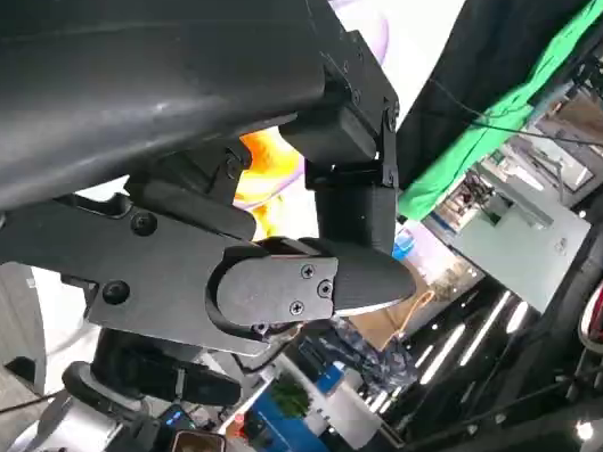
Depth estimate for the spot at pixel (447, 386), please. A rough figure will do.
522 cm
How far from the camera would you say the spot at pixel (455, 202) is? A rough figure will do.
758 cm
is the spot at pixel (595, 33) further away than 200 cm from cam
No
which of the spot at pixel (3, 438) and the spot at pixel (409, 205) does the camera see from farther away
The spot at pixel (3, 438)
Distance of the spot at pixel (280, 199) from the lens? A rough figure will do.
50 cm
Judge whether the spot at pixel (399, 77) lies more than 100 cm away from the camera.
No
